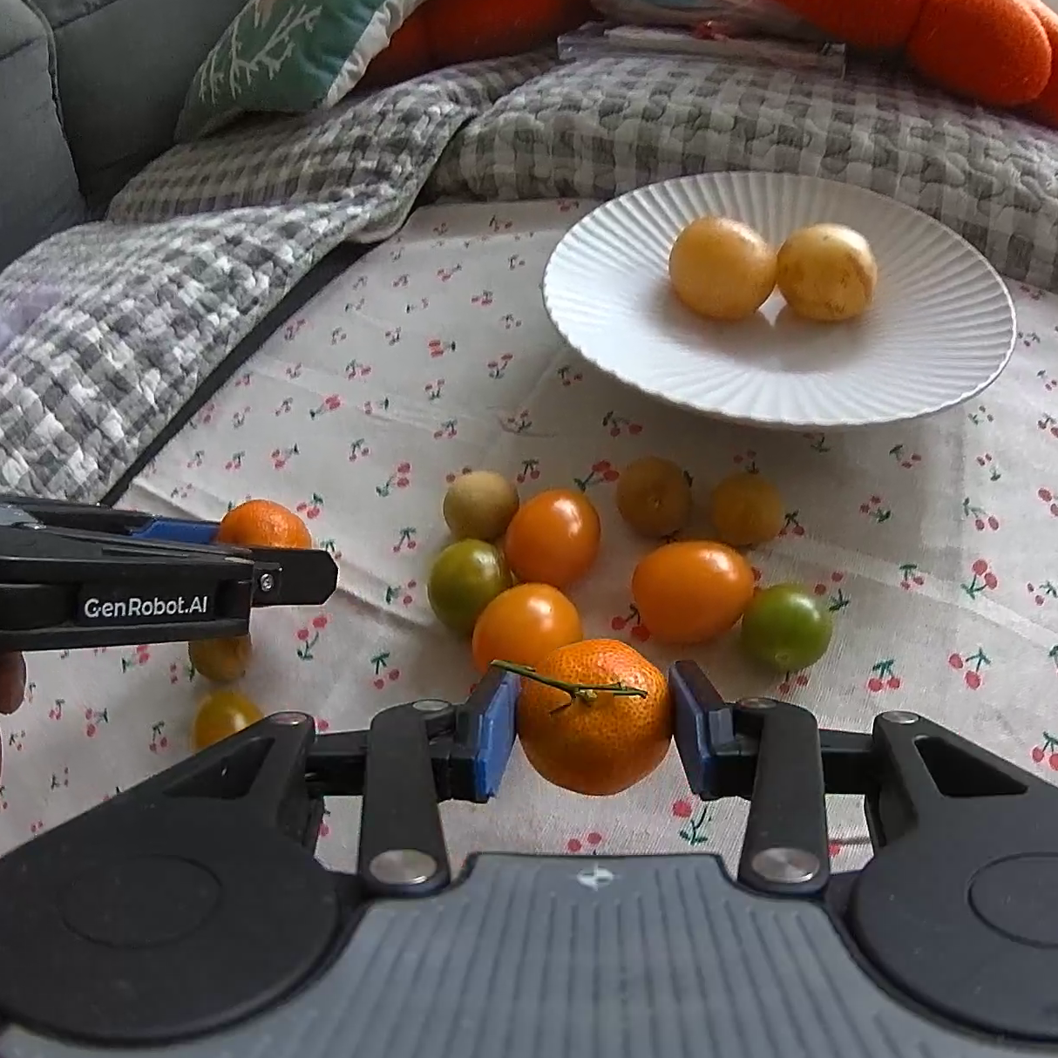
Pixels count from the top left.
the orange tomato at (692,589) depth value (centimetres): 19
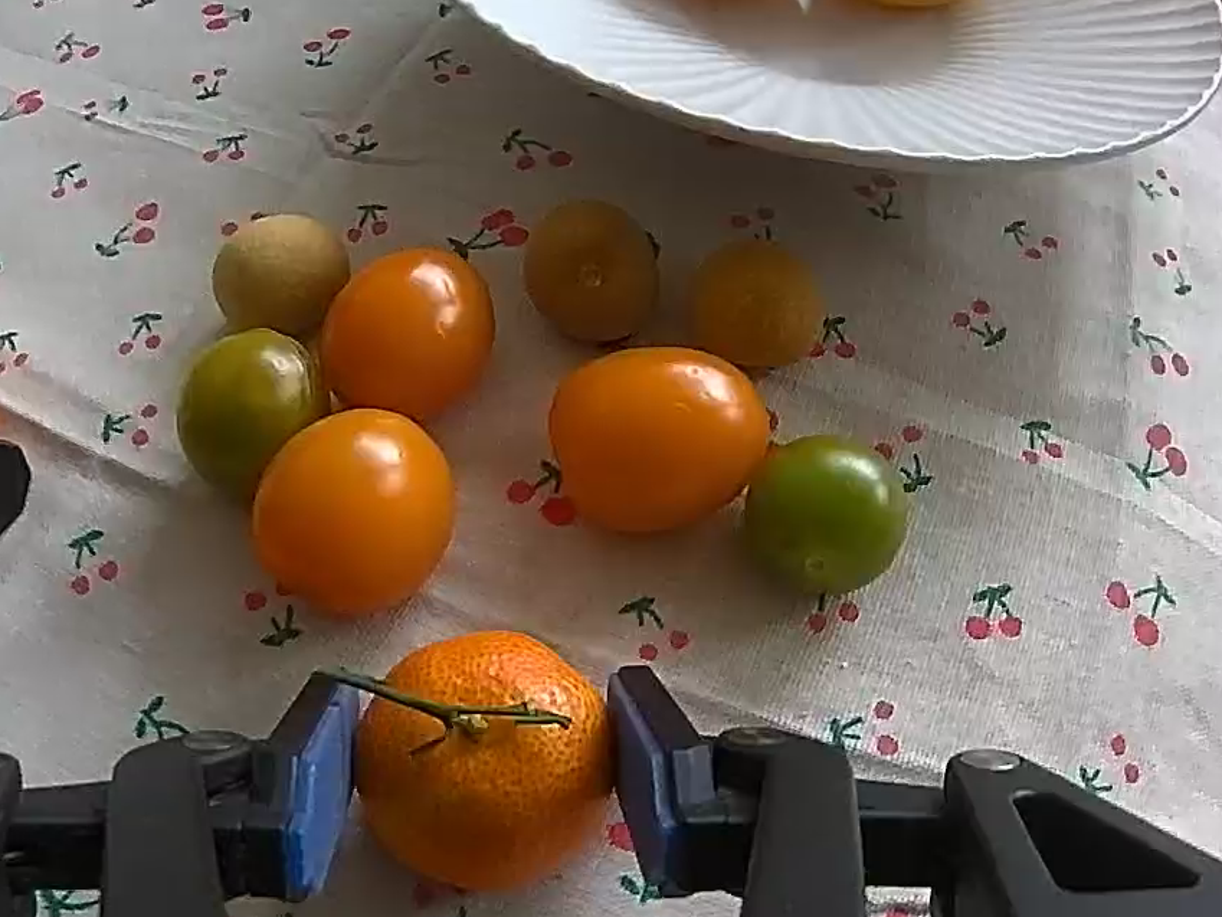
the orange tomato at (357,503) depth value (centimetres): 17
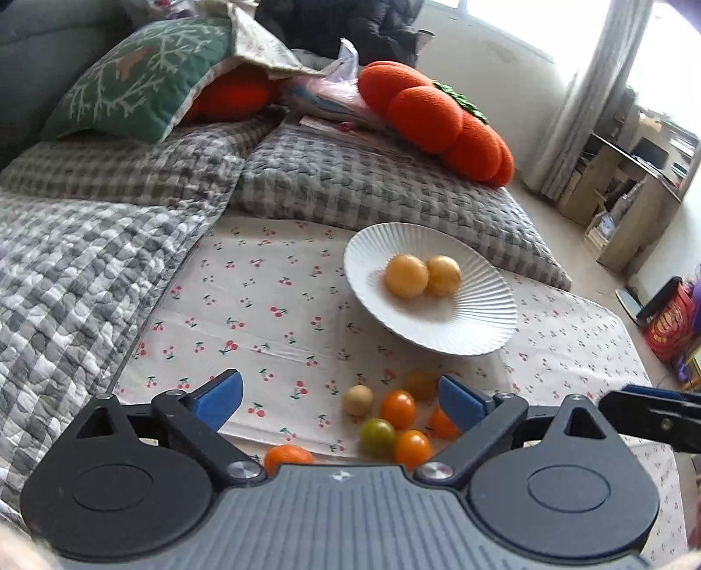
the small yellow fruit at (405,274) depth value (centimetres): 35
